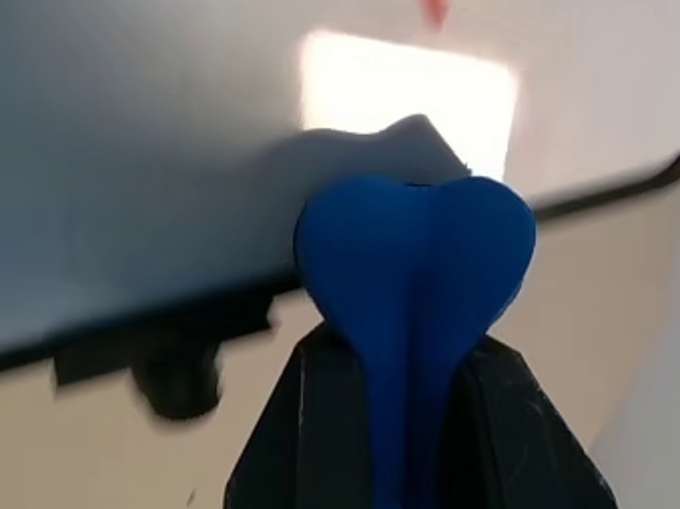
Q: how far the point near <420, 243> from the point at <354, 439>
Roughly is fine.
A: approx 1 inch
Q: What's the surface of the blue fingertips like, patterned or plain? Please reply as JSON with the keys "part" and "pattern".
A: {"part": "blue fingertips", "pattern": "plain"}
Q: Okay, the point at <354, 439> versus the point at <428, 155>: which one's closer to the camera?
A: That would be the point at <354, 439>.
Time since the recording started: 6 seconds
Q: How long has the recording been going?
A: 6 seconds
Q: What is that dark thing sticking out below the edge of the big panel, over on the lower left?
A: It's a dark, blurry, rounded knob-like piece, though I can't tell exactly what it's for.
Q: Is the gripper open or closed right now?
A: It looks closed, with its two blue fingertips pressed together.
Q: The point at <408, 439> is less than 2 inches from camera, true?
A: no
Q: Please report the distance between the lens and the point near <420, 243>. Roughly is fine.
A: It's 4 inches away.
